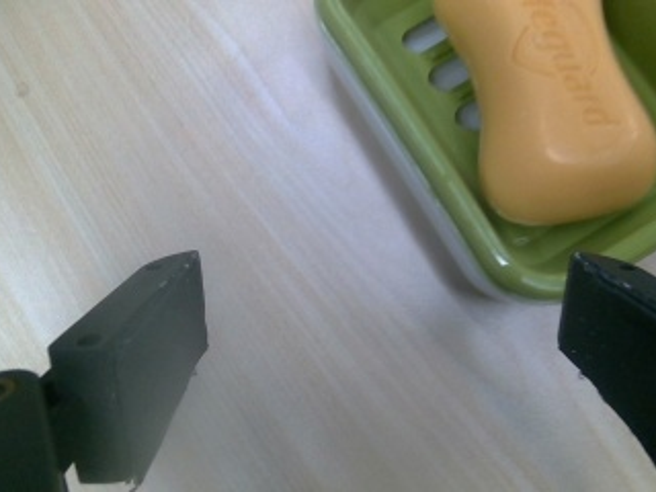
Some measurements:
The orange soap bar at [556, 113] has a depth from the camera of 11.7 cm.
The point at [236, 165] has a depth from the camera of 17.0 cm.
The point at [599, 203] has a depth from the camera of 12.1 cm.
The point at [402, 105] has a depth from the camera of 13.0 cm.
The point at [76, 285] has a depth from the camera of 17.0 cm.
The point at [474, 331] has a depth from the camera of 15.2 cm.
